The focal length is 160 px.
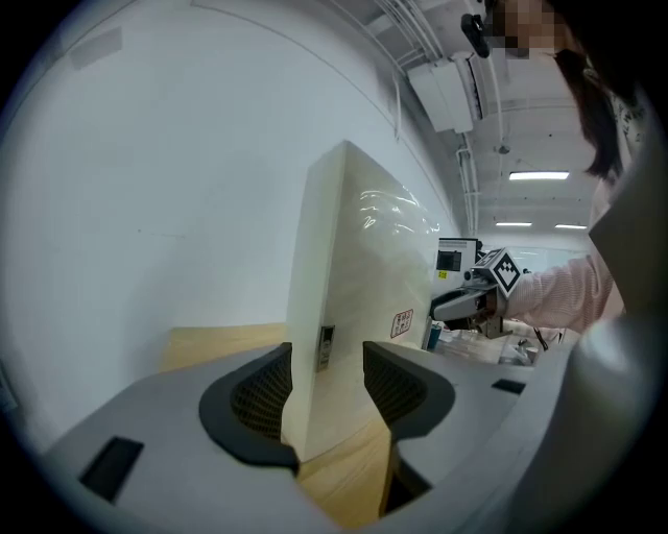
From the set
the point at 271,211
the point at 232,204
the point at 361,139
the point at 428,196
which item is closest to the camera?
the point at 232,204

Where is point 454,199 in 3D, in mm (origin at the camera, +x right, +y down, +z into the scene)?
(2706, -1513, 2873)

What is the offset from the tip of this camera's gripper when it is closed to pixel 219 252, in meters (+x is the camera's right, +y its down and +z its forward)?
(-0.320, -0.092, 0.265)

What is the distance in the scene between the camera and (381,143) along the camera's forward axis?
83.2cm

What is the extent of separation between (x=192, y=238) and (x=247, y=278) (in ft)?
0.627

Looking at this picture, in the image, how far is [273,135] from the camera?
42.1 cm

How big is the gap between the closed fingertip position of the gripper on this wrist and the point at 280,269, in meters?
0.442

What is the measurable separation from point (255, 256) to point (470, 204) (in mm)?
4232

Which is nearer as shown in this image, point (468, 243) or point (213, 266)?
point (213, 266)

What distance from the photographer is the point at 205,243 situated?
1.139 feet

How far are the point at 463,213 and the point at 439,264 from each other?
4311 millimetres

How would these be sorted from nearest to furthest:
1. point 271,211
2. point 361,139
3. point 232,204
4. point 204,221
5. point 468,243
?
point 204,221 < point 232,204 < point 271,211 < point 361,139 < point 468,243

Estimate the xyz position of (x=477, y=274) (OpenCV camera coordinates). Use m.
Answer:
(0.274, 0.015, 0.239)

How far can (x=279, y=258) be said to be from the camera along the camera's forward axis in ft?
1.644

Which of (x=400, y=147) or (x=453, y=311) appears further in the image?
(x=400, y=147)

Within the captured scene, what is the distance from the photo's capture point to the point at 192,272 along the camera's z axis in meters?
0.330

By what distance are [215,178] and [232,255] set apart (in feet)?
0.720

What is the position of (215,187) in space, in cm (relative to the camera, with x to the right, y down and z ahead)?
(-32.2, -21.8, 34.2)

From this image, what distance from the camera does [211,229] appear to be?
0.354 meters

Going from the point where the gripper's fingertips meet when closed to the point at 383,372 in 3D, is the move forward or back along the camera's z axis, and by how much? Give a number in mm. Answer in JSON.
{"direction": "back", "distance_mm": 32}

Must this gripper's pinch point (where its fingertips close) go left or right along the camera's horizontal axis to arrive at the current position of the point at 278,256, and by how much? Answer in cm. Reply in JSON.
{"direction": "left", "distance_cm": 19.1}

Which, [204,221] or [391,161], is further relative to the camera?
[391,161]

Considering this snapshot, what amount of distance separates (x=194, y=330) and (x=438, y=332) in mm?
2103

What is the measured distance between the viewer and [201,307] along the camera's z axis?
0.349 m

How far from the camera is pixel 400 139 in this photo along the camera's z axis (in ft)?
3.297

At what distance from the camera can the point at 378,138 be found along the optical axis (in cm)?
80.8

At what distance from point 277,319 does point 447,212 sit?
3.001m
